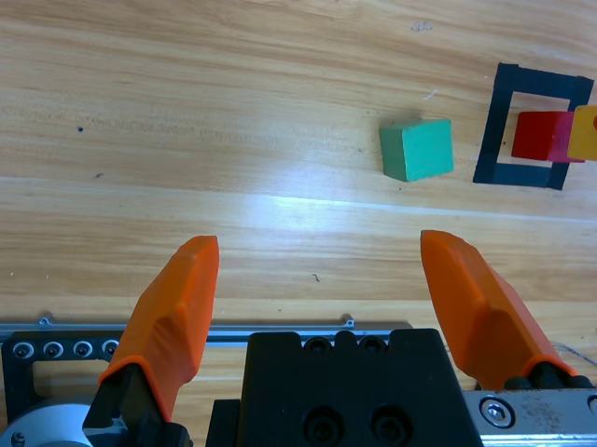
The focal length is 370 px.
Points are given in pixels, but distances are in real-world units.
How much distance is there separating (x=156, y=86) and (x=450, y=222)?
27.3 centimetres

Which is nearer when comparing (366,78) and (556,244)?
(366,78)

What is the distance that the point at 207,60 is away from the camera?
0.26 m

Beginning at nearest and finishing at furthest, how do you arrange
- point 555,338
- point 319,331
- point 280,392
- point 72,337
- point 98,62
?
point 280,392
point 98,62
point 72,337
point 319,331
point 555,338

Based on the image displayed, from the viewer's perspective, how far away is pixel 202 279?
0.12 m

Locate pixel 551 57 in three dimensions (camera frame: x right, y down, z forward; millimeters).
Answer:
(222, -148, 317)

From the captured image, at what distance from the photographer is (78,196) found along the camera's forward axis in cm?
27.0

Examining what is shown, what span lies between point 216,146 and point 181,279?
0.636ft

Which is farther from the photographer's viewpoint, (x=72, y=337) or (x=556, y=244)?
(x=556, y=244)

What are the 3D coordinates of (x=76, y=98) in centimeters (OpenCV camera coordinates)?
(-15.5, -9.0, 25.4)

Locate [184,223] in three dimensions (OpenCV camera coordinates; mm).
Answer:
(-90, -2, 292)

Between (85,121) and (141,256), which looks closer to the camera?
(85,121)

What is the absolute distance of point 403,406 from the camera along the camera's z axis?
0.212ft

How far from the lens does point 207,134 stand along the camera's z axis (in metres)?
0.28

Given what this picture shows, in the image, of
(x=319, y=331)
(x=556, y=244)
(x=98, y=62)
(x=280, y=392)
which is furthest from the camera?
(x=556, y=244)

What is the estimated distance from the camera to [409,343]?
0.08 metres

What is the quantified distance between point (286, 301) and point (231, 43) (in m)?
0.21

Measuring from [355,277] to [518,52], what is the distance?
0.785 ft

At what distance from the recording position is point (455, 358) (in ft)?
0.36

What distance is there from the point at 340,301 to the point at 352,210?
0.280ft

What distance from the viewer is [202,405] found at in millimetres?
339

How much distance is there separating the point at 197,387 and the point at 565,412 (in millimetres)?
321

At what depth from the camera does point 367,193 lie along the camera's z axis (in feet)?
1.04
